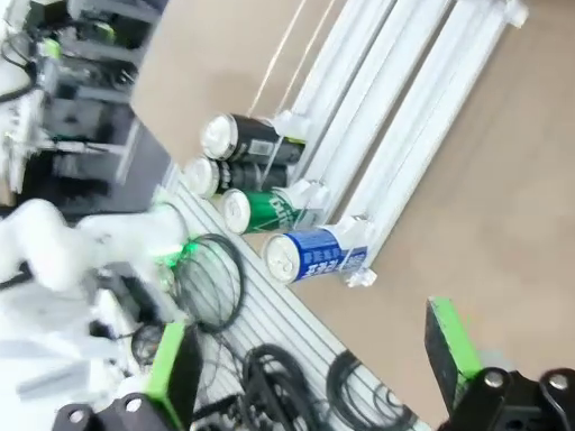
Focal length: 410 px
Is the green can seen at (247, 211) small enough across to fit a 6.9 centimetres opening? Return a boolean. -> True
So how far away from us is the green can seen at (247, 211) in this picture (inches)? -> The estimated depth of the green can seen at (247, 211) from the camera is 17.1 inches.
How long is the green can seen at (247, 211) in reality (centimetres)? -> The actual length of the green can seen at (247, 211) is close to 9.7 centimetres.
